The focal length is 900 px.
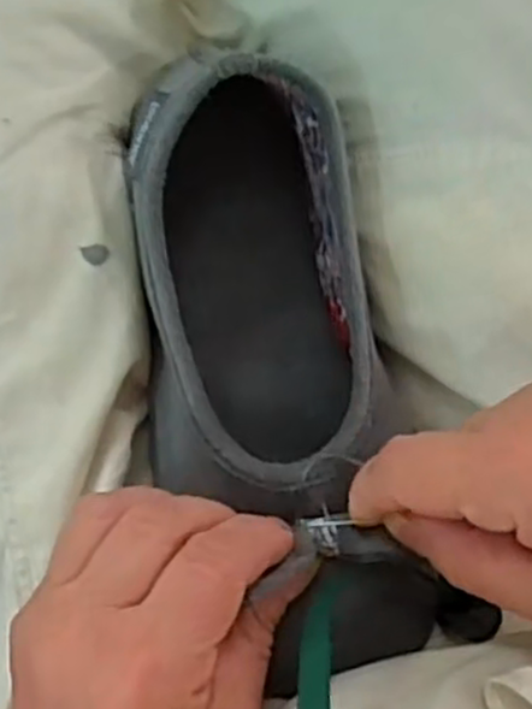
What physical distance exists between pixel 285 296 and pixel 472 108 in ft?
0.32

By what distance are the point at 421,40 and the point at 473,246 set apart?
0.07 meters

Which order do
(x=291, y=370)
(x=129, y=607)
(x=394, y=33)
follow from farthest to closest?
(x=291, y=370), (x=394, y=33), (x=129, y=607)

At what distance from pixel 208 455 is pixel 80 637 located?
81mm

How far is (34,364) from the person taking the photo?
0.32m

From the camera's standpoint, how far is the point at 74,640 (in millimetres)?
249

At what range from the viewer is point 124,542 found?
260 mm

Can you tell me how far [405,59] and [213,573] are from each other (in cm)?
18.6

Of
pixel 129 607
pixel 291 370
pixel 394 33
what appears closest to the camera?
pixel 129 607

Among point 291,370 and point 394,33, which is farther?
point 291,370

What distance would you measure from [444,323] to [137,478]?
0.418 feet

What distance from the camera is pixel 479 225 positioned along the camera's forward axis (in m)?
0.32

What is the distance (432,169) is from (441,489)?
12.4cm

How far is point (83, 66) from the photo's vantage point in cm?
33.5

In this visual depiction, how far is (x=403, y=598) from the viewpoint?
12.46 inches

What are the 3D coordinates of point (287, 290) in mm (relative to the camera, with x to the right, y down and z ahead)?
(8, -25, 357)

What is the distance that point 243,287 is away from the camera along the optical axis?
0.35 meters

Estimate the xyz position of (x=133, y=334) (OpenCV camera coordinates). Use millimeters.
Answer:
(-47, -7, 320)

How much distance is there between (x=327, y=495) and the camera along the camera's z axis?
0.998ft

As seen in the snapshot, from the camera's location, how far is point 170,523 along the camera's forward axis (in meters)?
0.27

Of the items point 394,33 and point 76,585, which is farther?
point 394,33

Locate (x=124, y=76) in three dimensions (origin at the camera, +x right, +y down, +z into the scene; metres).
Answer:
(-0.055, -0.108, 0.351)

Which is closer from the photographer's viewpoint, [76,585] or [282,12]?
[76,585]
